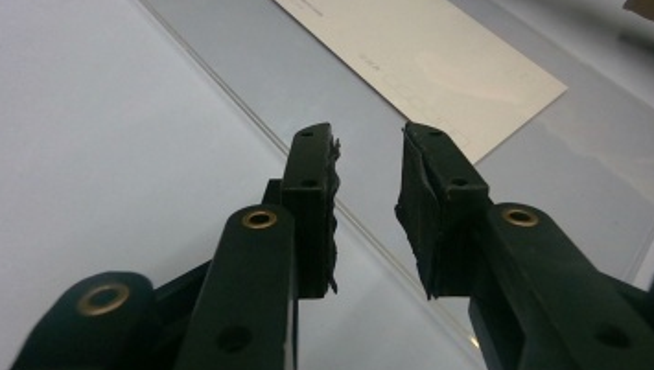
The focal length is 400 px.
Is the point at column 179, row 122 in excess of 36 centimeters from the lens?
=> no
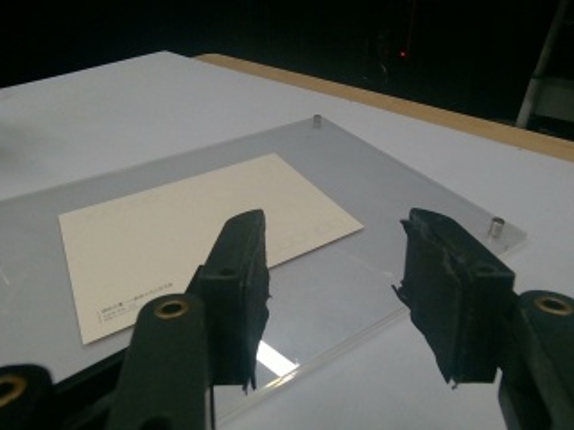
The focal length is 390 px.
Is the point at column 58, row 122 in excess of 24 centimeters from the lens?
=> yes
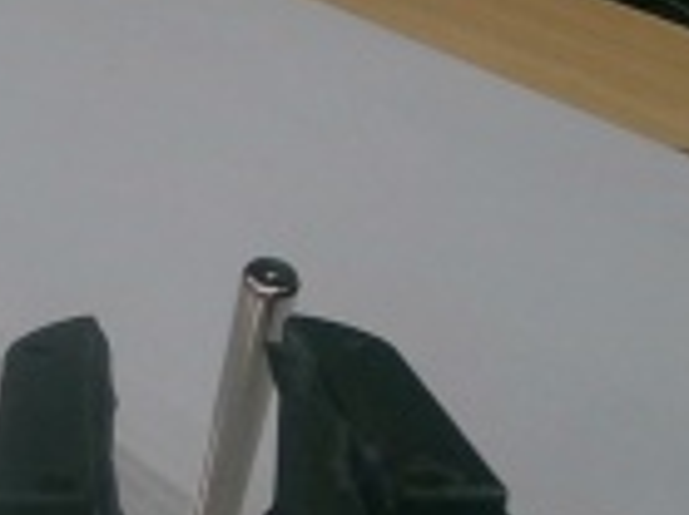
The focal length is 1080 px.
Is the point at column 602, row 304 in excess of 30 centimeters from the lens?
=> no
